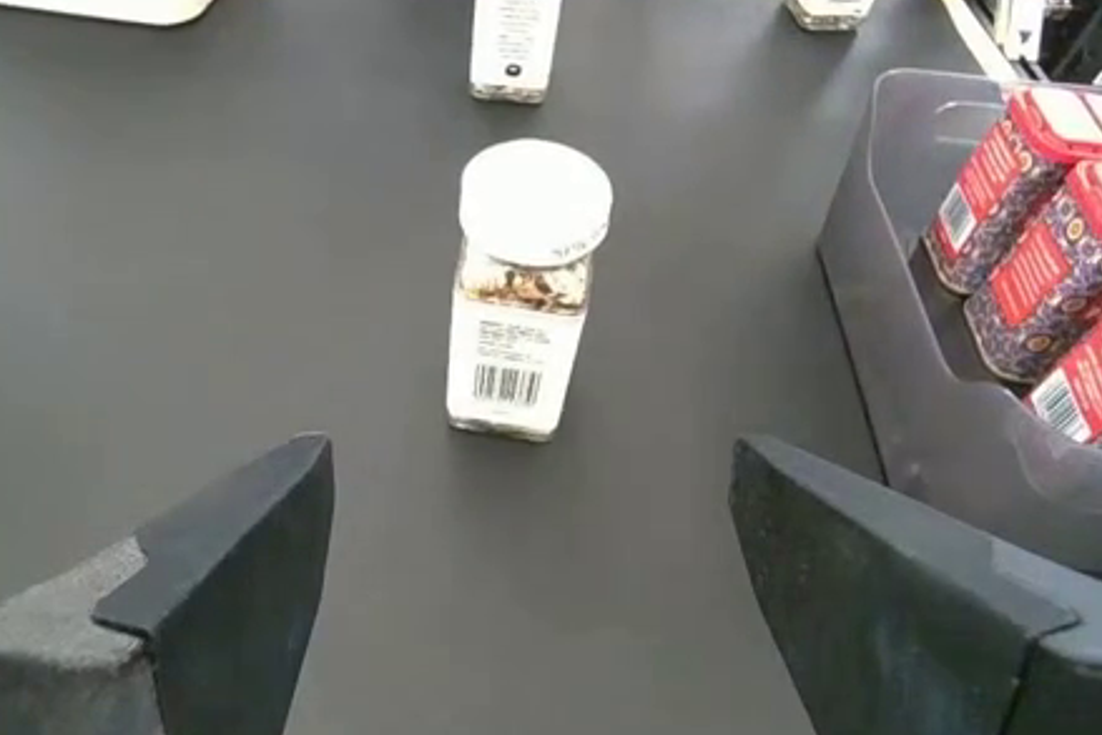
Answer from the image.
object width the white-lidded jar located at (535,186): 4 centimeters.
